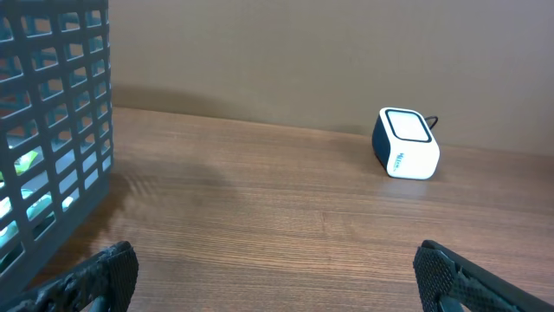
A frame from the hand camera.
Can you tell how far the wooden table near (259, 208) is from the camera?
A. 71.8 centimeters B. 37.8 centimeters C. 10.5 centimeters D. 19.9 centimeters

B

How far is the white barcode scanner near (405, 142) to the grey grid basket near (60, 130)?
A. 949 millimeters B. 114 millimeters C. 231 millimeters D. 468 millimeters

D

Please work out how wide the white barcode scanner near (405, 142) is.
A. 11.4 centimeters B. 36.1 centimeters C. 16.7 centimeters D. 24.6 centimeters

A

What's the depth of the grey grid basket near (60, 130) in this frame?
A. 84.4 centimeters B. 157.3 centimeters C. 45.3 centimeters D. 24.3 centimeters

D

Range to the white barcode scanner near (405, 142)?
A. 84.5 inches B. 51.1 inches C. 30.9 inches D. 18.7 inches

D

